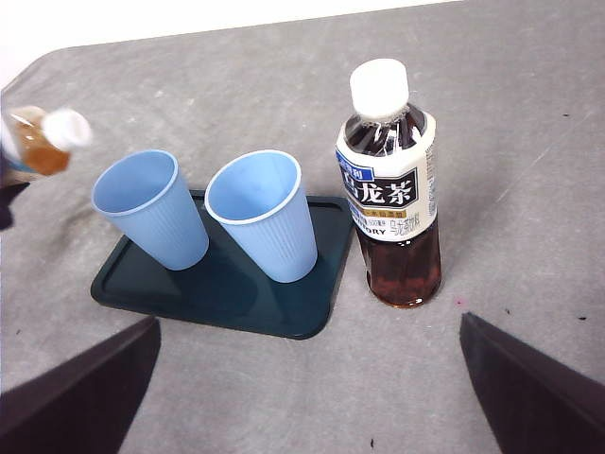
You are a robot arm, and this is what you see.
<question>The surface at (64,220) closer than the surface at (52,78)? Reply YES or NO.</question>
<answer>YES</answer>
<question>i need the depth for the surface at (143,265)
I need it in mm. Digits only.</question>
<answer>467</answer>
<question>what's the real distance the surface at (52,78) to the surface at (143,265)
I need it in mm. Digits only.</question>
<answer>592</answer>
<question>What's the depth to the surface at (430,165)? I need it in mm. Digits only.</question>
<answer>255</answer>
